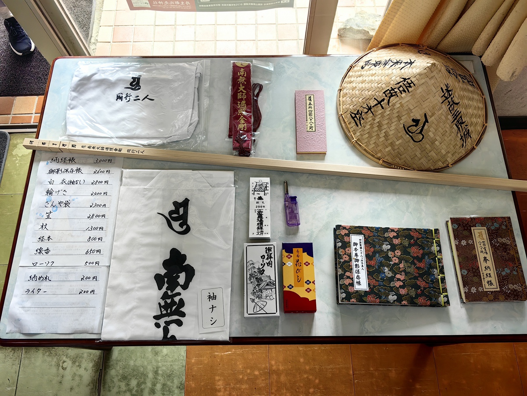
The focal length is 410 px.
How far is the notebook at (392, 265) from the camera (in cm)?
94.2
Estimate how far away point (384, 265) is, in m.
0.928
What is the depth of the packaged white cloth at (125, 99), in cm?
109.7
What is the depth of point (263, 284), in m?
0.900
